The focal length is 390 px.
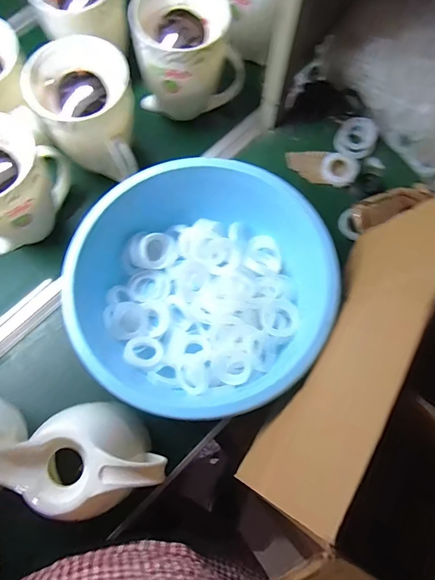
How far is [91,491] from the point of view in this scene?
409 mm

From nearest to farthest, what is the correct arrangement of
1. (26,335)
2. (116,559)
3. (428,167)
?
(116,559) → (26,335) → (428,167)

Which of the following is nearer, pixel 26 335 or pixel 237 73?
pixel 26 335

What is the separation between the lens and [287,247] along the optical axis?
654 mm

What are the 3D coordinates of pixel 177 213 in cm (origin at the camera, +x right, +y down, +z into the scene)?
(-6.7, -12.6, 65.8)

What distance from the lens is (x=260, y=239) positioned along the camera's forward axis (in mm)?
666

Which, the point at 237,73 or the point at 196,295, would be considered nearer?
the point at 196,295

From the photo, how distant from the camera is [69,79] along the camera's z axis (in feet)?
2.00

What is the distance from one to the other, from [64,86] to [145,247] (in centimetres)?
27.6

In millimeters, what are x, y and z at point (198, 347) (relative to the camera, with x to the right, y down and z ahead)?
(-30, 90, 612)

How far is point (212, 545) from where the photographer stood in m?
1.05

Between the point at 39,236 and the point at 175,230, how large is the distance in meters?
0.26

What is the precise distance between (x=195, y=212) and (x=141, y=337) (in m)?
0.23

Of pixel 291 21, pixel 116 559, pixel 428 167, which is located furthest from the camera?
pixel 428 167

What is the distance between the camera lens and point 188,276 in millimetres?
612

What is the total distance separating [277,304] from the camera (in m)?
0.61

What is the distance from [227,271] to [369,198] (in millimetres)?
296

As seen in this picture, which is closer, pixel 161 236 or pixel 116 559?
pixel 116 559

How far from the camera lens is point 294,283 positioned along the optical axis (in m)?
0.64

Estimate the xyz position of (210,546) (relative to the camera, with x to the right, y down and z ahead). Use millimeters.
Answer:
(-22, 691, 1044)

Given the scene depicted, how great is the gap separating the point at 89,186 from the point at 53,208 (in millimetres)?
88

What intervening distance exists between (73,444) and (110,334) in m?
0.20

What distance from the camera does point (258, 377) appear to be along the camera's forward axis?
1.882ft
